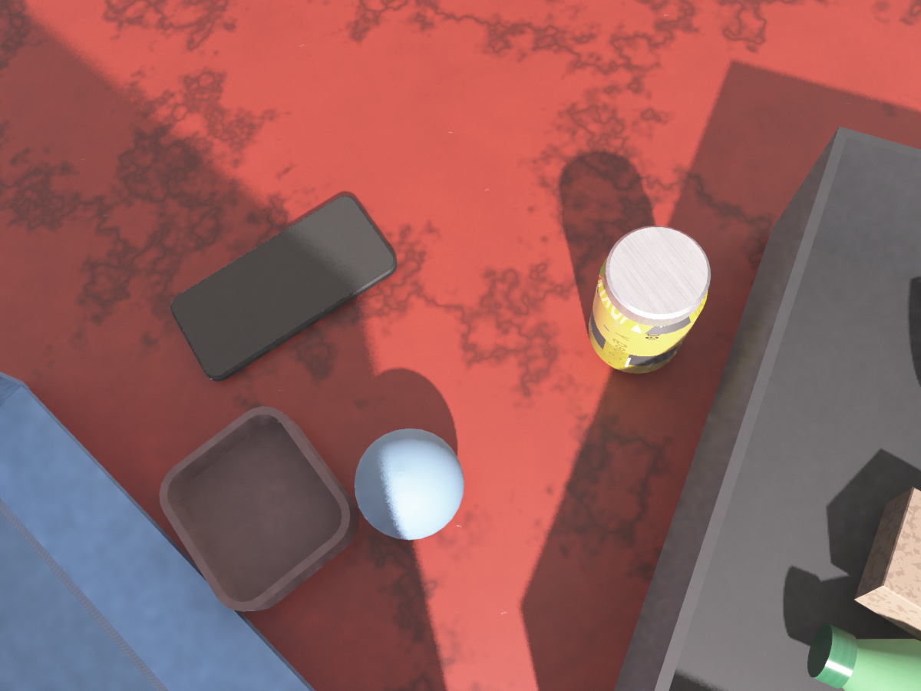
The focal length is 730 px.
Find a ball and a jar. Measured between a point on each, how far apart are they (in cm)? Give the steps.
Ball: pixel (409, 484), depth ≈ 41.5 cm
Jar: pixel (648, 298), depth ≈ 40.1 cm
Offset across the image ≈ 16.8 cm
Depth offset = 41.5 - 40.1 = 1.4 cm
Total distance = √(offset across the image² + depth offset²) = √(16.8² + 1.4²) = 16.9 cm
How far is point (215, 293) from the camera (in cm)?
53.0
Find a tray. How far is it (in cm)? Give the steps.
Pixel: (258, 510)
Edge pixels: (206, 441), (306, 578)
Span in the image = √((306 - 206)² + (578 - 441)²) = 170 px
True span ≈ 11.0 cm
Distance from the camera = focal length · true span / span in the image = 730 · 11.0 / 170 = 47.2 cm
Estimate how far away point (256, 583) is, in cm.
46.6
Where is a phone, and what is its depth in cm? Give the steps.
Pixel: (282, 287)
Edge pixels: (189, 345), (376, 228)
Span in the image = √((376 - 189)² + (345 - 228)²) = 221 px
True span ≈ 15.7 cm
Distance from the camera = focal length · true span / span in the image = 730 · 15.7 / 221 = 51.9 cm
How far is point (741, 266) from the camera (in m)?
0.510
